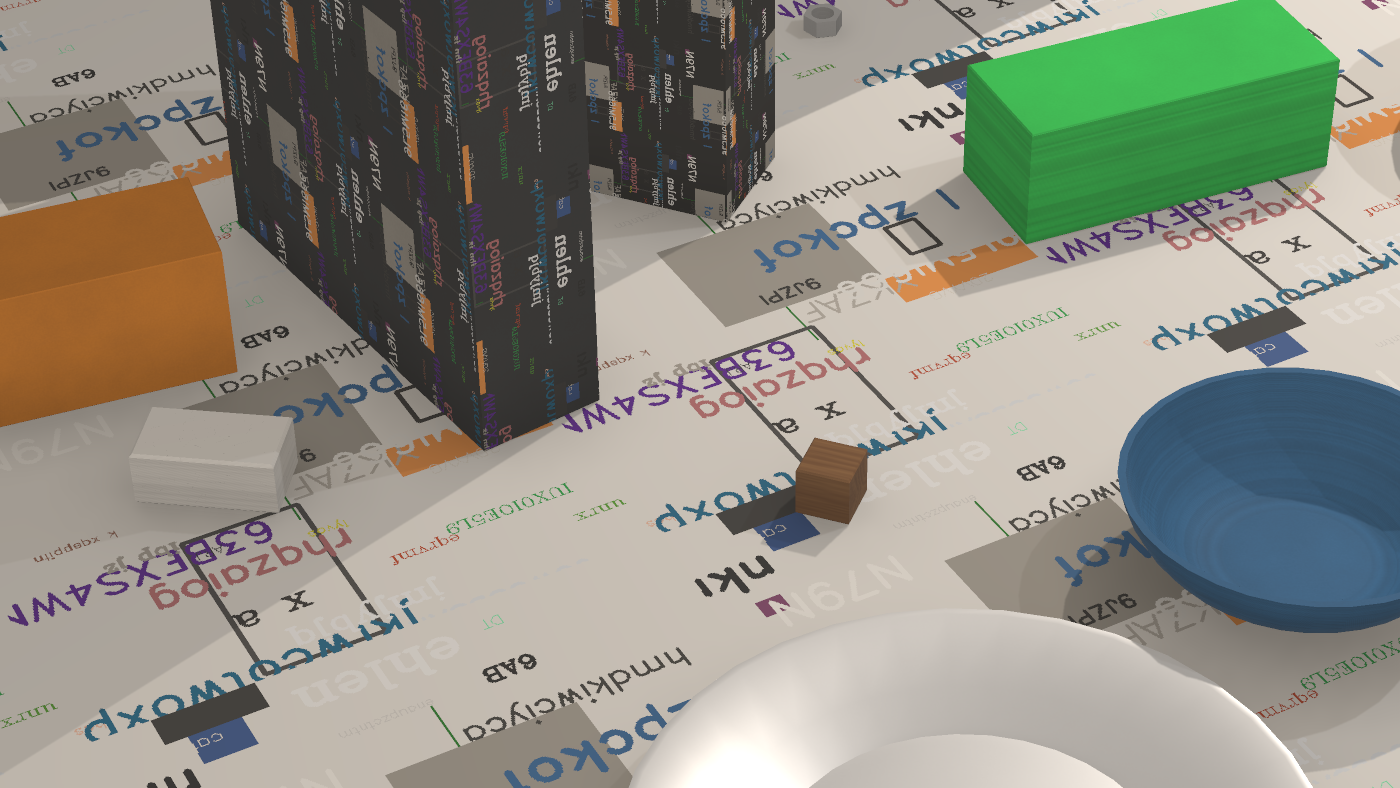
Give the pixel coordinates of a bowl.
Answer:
(1273, 496)

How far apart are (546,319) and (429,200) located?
0.069 m

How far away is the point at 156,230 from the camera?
127.0 centimetres

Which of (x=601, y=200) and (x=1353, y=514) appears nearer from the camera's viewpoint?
(x=1353, y=514)

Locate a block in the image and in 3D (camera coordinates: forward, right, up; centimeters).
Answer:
(1148, 117), at (134.2, 18.9, 11.6)

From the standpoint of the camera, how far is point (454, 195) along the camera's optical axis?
118.4cm

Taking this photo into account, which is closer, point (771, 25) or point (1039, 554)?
point (1039, 554)

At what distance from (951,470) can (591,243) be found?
0.542ft

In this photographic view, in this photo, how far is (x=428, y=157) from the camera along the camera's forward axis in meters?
1.191

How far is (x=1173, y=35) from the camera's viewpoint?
138.3 centimetres

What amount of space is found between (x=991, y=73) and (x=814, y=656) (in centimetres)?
33.5

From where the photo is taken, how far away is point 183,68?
4.852ft

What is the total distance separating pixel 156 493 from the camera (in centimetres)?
122.6

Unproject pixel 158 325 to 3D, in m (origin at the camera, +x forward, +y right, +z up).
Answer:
(1.268, -0.215, 0.027)

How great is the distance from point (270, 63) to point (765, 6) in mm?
215

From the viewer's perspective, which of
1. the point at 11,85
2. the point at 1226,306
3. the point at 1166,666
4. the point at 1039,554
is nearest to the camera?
the point at 1166,666

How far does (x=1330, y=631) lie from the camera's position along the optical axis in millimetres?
1134

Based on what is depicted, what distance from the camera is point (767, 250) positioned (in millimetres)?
1357

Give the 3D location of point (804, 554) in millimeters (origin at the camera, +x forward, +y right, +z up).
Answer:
(1201, 39, -60)
